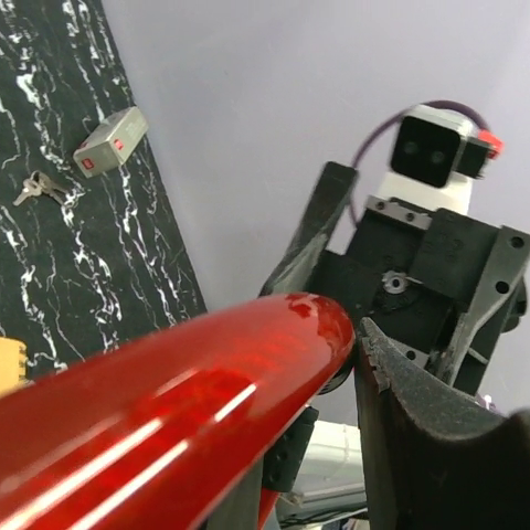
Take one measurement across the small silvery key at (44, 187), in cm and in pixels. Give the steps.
Real span ~ 4.5 cm
Edge pixels: (23, 187), (63, 187)
Span in the image = 63 - 23 = 40 px
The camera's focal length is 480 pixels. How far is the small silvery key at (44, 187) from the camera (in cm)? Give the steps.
Depth = focal length * real span / span in the image = 480 * 4.5 / 40 = 54.0 cm
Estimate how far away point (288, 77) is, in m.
0.74
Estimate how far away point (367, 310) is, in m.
0.28
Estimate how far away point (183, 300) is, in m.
0.73
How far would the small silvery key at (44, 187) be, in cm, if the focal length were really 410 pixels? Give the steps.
Depth = focal length * real span / span in the image = 410 * 4.5 / 40 = 46.1 cm
